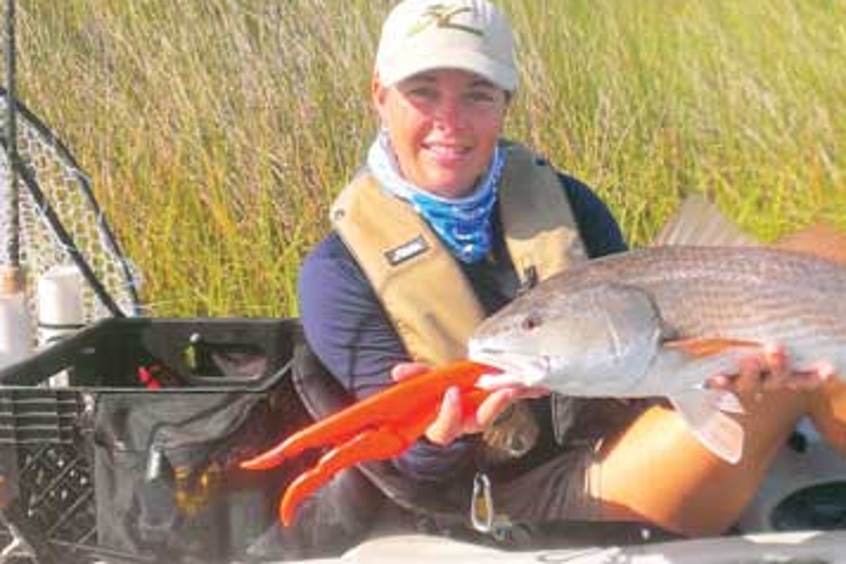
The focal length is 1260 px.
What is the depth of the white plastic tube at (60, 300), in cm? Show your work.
Edges: (57, 265), (61, 336)
True span ≈ 19.0 cm
Span in pixels = sqrt((61 - 57)^2 + (336 - 265)^2) = 71 px
Depth = focal length * true span / span in pixels = 1260 * 19.0 / 71 = 337.2 cm
